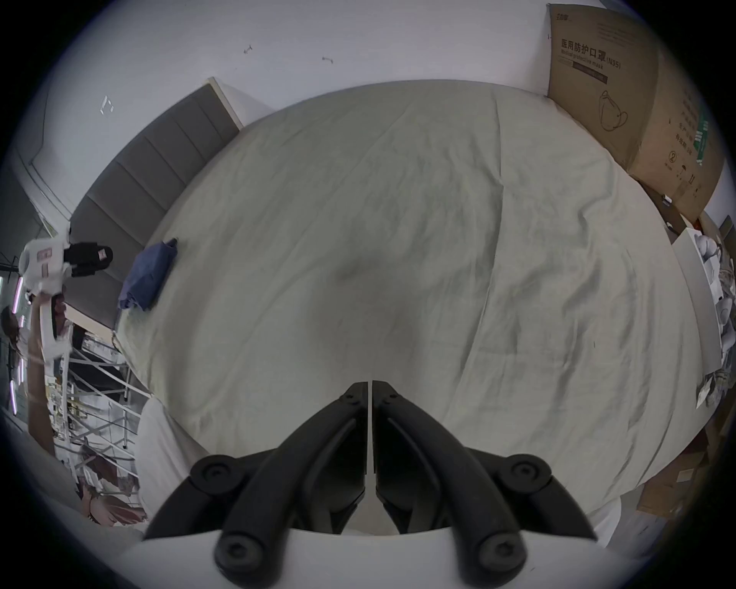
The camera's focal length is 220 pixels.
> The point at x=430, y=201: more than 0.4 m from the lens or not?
no
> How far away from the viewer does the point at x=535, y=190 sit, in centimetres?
21.7 cm
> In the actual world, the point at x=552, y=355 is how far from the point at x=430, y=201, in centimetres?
21.4 cm
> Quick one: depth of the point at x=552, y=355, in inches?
5.6 in
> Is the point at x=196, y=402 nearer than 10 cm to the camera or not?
no
